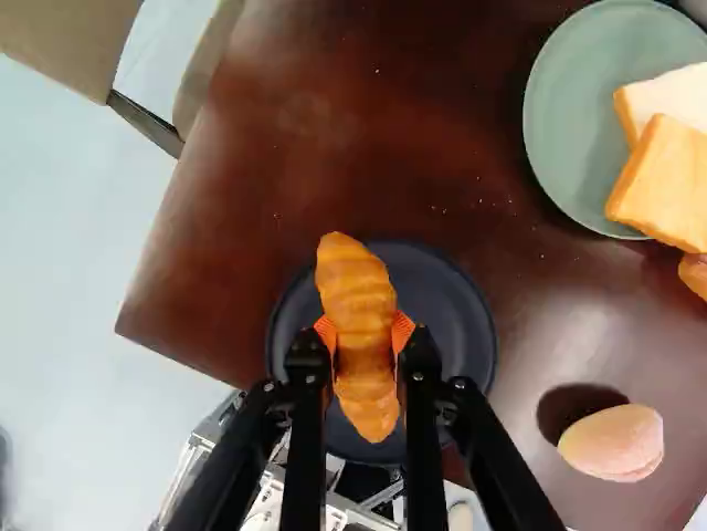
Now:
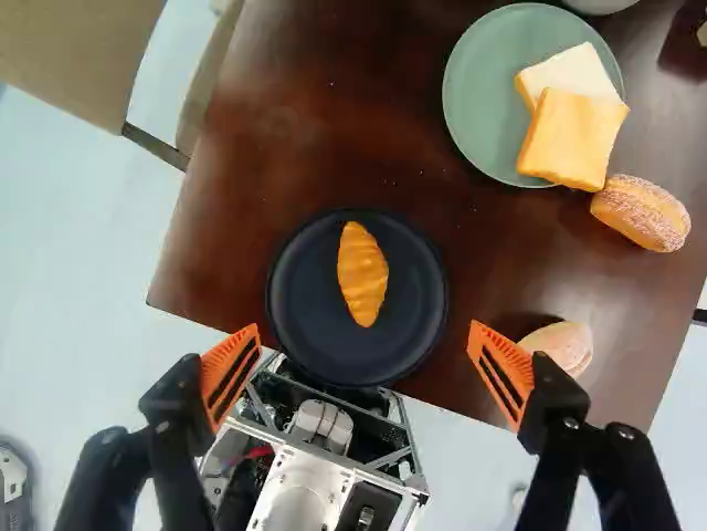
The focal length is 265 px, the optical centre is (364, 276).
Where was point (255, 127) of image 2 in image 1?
[271, 117]
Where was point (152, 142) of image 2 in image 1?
[142, 118]
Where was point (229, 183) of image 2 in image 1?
[230, 187]
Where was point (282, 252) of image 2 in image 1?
[292, 287]
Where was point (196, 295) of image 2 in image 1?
[177, 327]
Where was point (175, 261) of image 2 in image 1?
[153, 281]
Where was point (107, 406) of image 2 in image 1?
[83, 392]
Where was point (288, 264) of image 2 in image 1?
[299, 302]
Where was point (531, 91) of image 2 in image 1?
[636, 115]
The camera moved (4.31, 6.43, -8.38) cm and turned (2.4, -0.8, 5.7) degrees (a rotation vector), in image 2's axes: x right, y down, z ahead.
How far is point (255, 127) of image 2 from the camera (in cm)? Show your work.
Same point in image 1: (271, 117)
Lens distortion: small
Corrected for the turn = (271, 117) rotated by (-2.4, 0.8, -5.7) degrees = (263, 142)
Disparity in y = 142 − 127 = 15 px
Pixels from centre = 142 − 276 = -134 px
Depth = (focal length × move down − pixels from centre × move ahead) / disparity = (265 × 6.43 − (-134) × (-8.38)) / 15 = (1703.95 − 1122.92) / 15 = 581.03 / 15 = 38.7 cm
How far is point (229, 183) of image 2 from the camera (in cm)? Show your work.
Same point in image 1: (230, 187)
Lens distortion: small
Corrected for the turn = (230, 187) rotated by (-2.4, 0.8, -5.7) degrees = (229, 213)
Disparity in y = 213 − 183 = 30 px
Pixels from centre = 213 − 276 = -63 px
Depth = (focal length × move down − pixels from centre × move ahead) / disparity = (265 × 6.43 − (-63) × (-8.38)) / 30 = (1703.95 − 527.94) / 30 = 1176.01 / 30 = 39.2 cm
